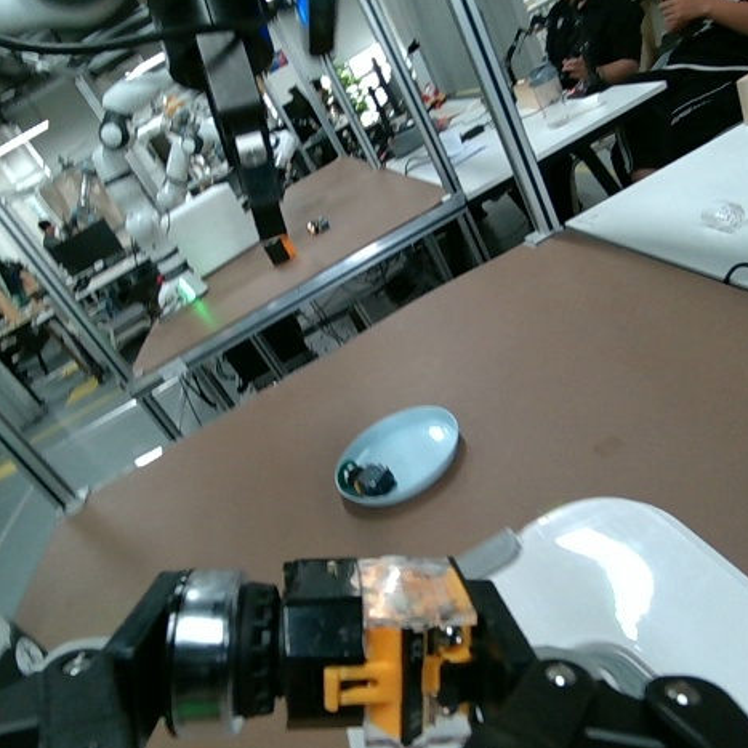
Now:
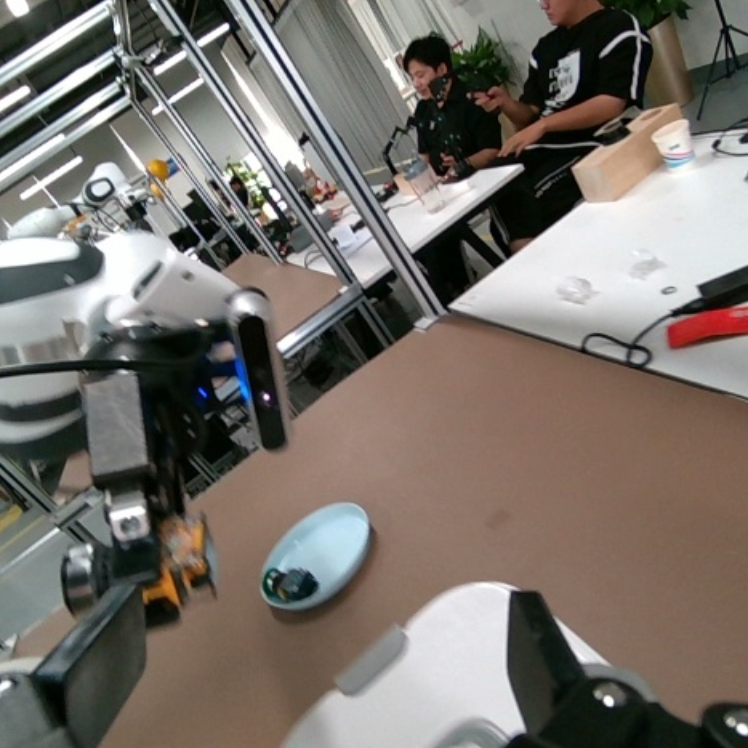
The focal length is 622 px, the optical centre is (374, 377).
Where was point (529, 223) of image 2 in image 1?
[658, 151]
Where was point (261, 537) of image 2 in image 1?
[338, 430]
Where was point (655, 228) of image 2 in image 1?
out of view
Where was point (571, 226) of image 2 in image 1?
[723, 148]
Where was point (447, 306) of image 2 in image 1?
[564, 223]
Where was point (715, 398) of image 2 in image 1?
out of view
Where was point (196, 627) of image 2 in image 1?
[263, 507]
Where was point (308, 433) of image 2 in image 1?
[395, 335]
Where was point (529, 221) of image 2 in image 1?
[658, 150]
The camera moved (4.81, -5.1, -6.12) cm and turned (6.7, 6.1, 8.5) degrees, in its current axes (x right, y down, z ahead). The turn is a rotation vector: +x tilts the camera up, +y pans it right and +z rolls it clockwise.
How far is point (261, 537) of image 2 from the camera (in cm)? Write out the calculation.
Match in image 1: (338, 430)
Lens distortion: small
With the camera's turn undone = (338, 430) rotated by (-6.7, -6.1, -8.5) degrees = (284, 515)
Disparity in x = 284 - 261 = 23 px
Pixels from centre = 284 - 374 = -90 px
Depth = (focal length · move right - pixels from centre · move ahead) / disparity = (622 · 4.81 - (-90) · (-6.12)) / 23 = (2991.82 - 550.8) / 23 = 2441.02 / 23 = 106.1 cm
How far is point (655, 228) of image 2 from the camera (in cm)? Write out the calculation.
Match in image 1: out of view, so can't triangulate
Depth by eye ≈ 113.3 cm
